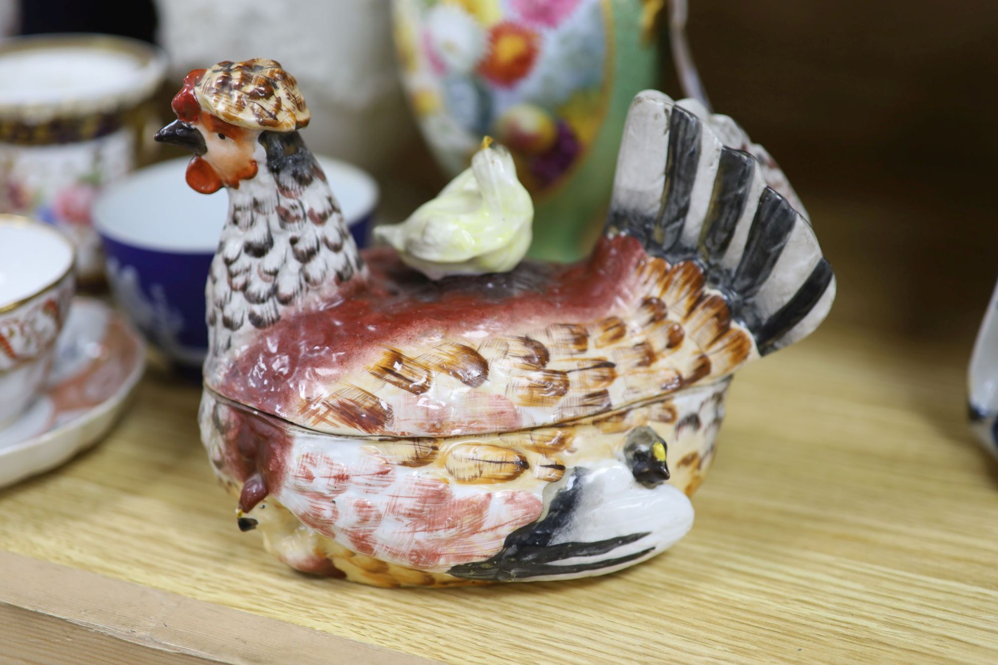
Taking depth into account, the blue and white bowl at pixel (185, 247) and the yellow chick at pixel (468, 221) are 5.9 inches apart.
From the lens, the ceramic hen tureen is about 14.8 inches away.
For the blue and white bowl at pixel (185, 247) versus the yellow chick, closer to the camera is the yellow chick.
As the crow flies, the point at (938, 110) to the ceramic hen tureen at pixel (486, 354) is 15.0 inches.
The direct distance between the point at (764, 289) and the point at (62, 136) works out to 11.4 inches.
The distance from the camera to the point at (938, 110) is 26.7 inches.
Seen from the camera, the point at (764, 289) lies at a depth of 15.5 inches.
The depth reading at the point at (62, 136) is 21.6 inches.
